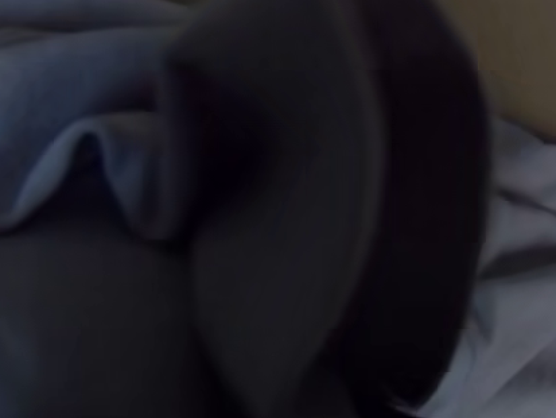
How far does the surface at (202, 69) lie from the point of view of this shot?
Maybe 11 cm.
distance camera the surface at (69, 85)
9 cm, roughly.
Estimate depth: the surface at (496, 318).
Maybe 15 cm.
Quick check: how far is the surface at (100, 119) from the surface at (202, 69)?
Roughly 3 cm in a straight line.
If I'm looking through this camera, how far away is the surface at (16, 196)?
9 cm.
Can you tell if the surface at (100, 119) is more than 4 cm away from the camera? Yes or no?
Yes
